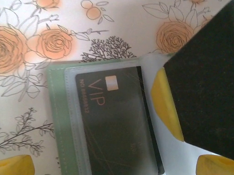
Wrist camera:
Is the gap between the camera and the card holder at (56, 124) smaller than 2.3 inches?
No.

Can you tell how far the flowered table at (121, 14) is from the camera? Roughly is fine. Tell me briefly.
Looks like 6 inches.

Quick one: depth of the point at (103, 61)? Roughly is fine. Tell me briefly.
6 inches, roughly.

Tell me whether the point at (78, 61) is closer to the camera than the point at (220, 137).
No.

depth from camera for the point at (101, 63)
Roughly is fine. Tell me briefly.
The point at (101, 63) sits about 6 inches away.

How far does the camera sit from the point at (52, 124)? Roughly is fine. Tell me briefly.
About 5 inches from the camera.

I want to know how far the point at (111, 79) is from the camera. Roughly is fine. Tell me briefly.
It's about 5 inches away.

